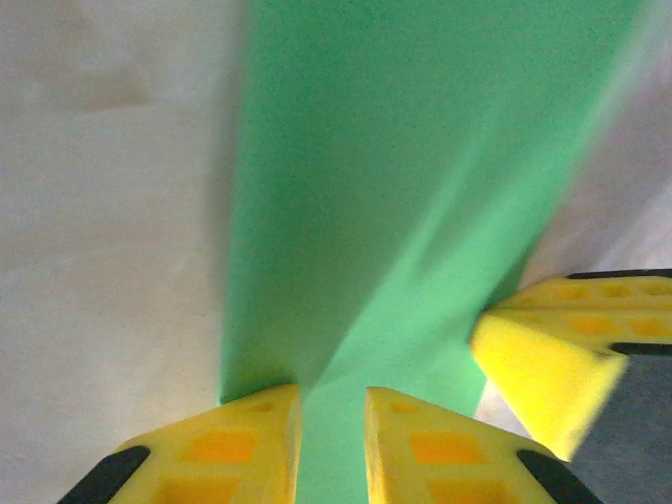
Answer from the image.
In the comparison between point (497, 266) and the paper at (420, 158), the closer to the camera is the paper at (420, 158).
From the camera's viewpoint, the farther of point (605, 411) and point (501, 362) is point (501, 362).
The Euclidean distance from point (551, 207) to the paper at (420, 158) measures 2.3in.
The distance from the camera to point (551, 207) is 4.8in.
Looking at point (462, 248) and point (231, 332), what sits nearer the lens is point (231, 332).
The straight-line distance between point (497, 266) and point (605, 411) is 1.7in.
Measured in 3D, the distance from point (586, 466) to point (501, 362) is 1.2in.
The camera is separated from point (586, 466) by 4.0in.
